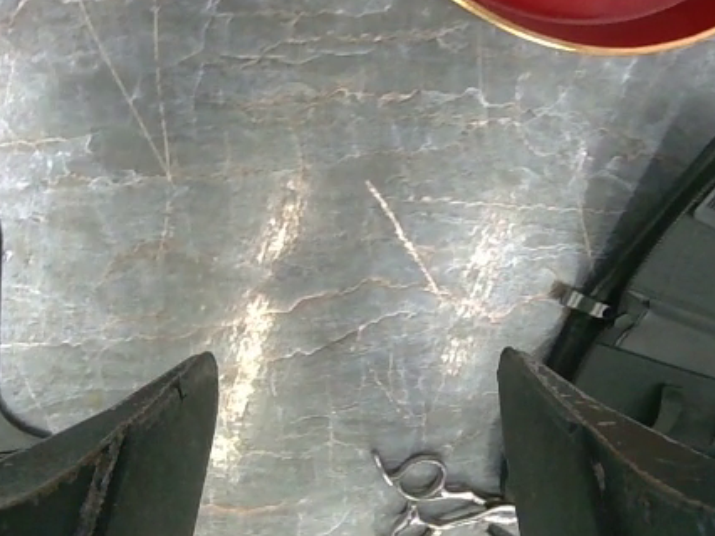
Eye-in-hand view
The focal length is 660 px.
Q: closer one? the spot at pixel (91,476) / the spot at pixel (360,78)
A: spot at pixel (91,476)
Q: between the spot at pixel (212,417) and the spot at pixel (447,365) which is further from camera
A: spot at pixel (447,365)
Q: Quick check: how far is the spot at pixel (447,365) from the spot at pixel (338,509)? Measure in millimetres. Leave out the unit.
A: 85
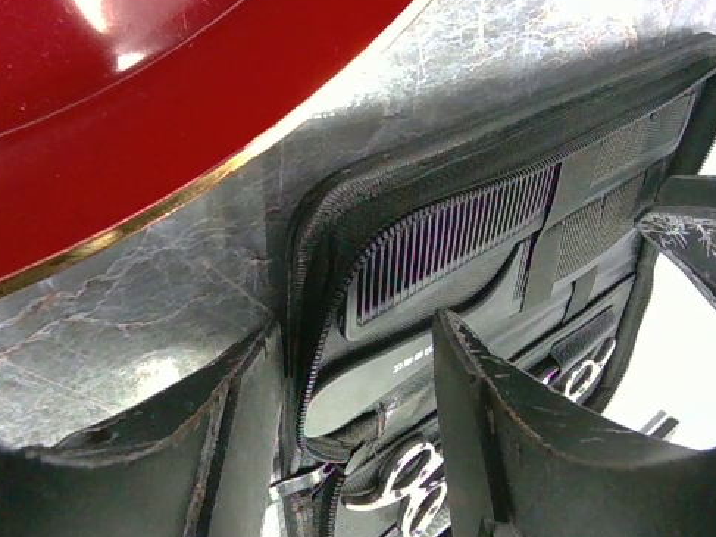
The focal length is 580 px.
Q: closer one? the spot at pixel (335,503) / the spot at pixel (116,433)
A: spot at pixel (116,433)
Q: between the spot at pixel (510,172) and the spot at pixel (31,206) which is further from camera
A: spot at pixel (510,172)
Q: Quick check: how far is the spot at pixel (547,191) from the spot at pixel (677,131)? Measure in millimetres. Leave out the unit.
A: 94
